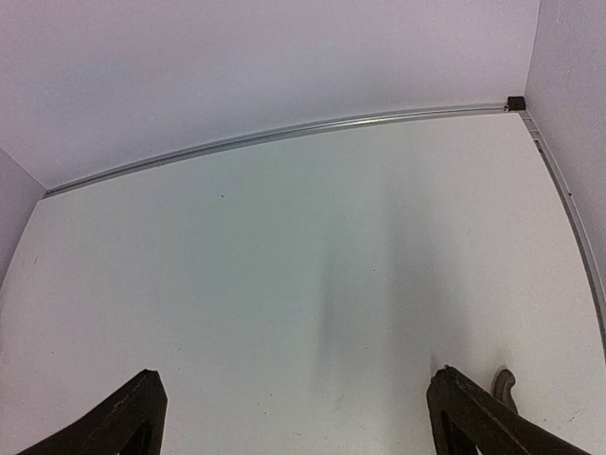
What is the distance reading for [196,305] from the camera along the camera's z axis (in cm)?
38.9

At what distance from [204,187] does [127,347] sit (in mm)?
268

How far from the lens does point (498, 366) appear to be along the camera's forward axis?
0.835 feet

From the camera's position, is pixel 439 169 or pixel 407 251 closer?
pixel 407 251

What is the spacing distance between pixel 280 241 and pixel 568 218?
0.367 m

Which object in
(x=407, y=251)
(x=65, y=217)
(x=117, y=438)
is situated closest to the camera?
(x=117, y=438)

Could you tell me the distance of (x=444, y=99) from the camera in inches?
18.17

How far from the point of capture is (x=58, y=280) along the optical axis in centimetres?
50.3

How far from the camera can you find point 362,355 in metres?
0.303

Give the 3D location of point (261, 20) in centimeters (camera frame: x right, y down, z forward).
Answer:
(-4.7, -28.4, 38.4)

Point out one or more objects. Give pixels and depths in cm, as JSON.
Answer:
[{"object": "black tap", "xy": [505, 387], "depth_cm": 23.3}]

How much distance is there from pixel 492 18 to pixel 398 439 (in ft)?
1.709

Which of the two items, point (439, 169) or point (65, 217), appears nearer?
point (439, 169)

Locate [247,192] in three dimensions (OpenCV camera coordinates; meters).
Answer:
(-0.070, -0.051, 0.465)

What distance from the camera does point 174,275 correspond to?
1.394 ft

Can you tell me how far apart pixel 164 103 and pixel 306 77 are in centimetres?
25.2

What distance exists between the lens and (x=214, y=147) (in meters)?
0.569

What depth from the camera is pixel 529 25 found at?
12.55 inches
